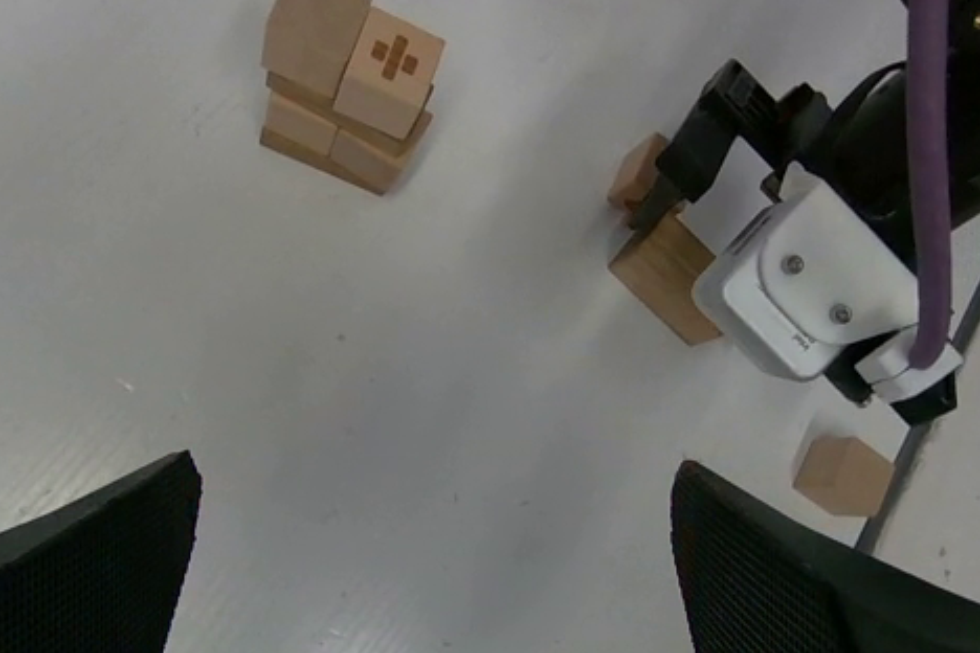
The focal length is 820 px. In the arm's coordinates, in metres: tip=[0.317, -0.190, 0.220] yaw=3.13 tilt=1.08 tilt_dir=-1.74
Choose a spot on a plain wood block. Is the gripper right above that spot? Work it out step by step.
Plain wood block: pixel (319, 15)
Where the gripper would land: (311, 500)
Gap right in the picture: about -0.015 m
Gap up in the picture: about 0.164 m
Picture right, in the arm's axes = (cos(yaw), sin(yaw)) = (cos(3.13), sin(3.13)) = (-1.000, 0.012)
Picture up, in the arm's axes = (-sin(yaw), cos(yaw)) = (-0.012, -1.000)
Move = gap right * picture right + gap up * picture up = -0.015 * (-1.000, 0.012) + 0.164 * (-0.012, -1.000) = (0.013, -0.164) m
New position = tip + move = (0.317, -0.190) + (0.013, -0.164) = (0.330, -0.354) m
Distance to move = sqrt(0.013^2 + (-0.164)^2) = 0.165 m
Lined up (within 0.02 m)? 0.165 >= 0.02, so no
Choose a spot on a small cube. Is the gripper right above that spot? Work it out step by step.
Small cube: pixel (844, 476)
Where the gripper would land: (311, 500)
Gap right in the picture: about 0.260 m
Gap up in the picture: about 0.016 m
Picture right, in the arm's axes = (cos(yaw), sin(yaw)) = (cos(3.13), sin(3.13)) = (-1.000, 0.012)
Picture up, in the arm's axes = (-sin(yaw), cos(yaw)) = (-0.012, -1.000)
Move = gap right * picture right + gap up * picture up = 0.260 * (-1.000, 0.012) + 0.016 * (-0.012, -1.000) = (-0.260, -0.013) m
New position = tip + move = (0.317, -0.190) + (-0.260, -0.013) = (0.057, -0.203) m
Distance to move = sqrt((-0.260)^2 + (-0.013)^2) = 0.260 m
Lined up (within 0.02 m)? 0.260 >= 0.02, so no
